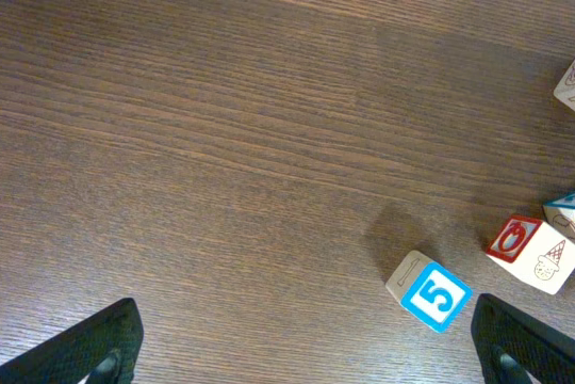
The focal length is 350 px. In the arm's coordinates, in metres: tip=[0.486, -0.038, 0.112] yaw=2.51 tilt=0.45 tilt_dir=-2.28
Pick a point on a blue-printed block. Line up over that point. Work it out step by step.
Blue-printed block: pixel (434, 299)
Where the gripper would land: (301, 245)
Gap right in the picture ≈ 0.072 m
Gap up in the picture ≈ -0.024 m
Picture right, in the arm's axes = (cos(yaw), sin(yaw)) = (cos(2.51), sin(2.51)) = (-0.807, 0.590)
Picture up, in the arm's axes = (-sin(yaw), cos(yaw)) = (-0.590, -0.807)
Move = gap right × picture right + gap up × picture up = 0.072 × (-0.807, 0.590) + (-0.024) × (-0.590, -0.807) = (-0.044, 0.062) m
Target = tip + move = (0.486, -0.038) + (-0.044, 0.062) = (0.442, 0.024) m
Distance to move = √((-0.044)² + 0.062²) = 0.076 m
Lined up before moving (within 0.02 m)? 0.076 ≥ 0.02, so no
